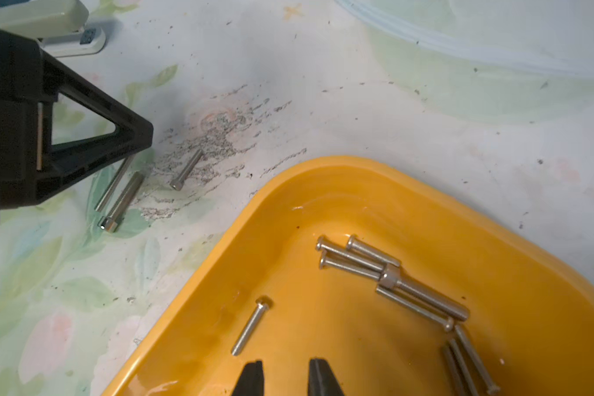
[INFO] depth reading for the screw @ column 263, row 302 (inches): 7
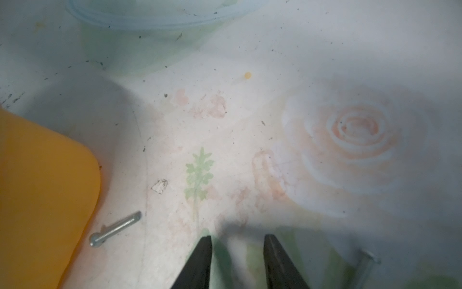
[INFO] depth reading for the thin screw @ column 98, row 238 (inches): 5
